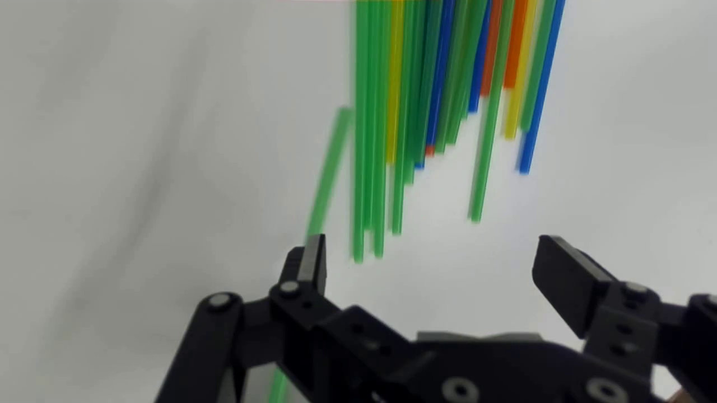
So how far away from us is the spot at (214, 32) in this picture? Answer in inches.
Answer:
9 inches.
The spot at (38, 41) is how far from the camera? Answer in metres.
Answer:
0.20 metres.
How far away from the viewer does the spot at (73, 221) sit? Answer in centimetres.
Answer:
25 centimetres.
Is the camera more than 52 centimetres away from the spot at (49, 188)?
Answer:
No.
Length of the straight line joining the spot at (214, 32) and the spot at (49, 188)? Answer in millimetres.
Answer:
140 millimetres.
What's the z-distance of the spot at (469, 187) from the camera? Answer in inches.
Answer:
13 inches.
